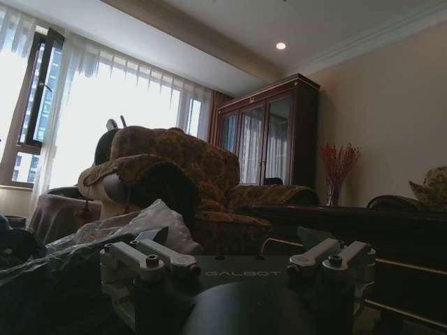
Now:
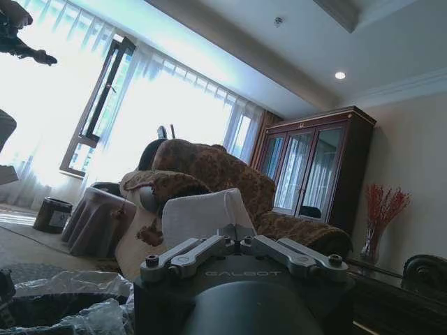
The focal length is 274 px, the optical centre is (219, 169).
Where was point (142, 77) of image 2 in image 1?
[78, 71]
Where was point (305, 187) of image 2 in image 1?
[265, 158]
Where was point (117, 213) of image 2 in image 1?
[81, 211]
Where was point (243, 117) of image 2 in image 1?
[193, 101]
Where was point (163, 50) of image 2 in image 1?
[98, 39]
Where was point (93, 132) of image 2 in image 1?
[34, 138]
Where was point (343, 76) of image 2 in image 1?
[284, 46]
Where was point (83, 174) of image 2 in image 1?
[31, 185]
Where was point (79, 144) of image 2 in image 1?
[19, 154]
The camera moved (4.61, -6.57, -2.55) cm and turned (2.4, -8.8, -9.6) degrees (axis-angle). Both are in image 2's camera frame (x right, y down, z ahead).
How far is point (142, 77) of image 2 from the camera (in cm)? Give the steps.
Same point in image 1: (78, 71)
Lens distortion: small
With the camera's turn undone = (78, 71) rotated by (-2.4, 8.8, 9.6) degrees = (145, 72)
Parallax in y = 72 − 77 = -5 px, too small to triangulate
Depth ≈ 351.4 cm
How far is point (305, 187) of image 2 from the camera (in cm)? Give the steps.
Same point in image 1: (265, 158)
Lens distortion: small
With the camera's turn undone = (265, 158) rotated by (-2.4, 8.8, 9.6) degrees = (310, 181)
Parallax in y = 181 − 187 = -6 px, too small to triangulate
Depth ≈ 316.8 cm
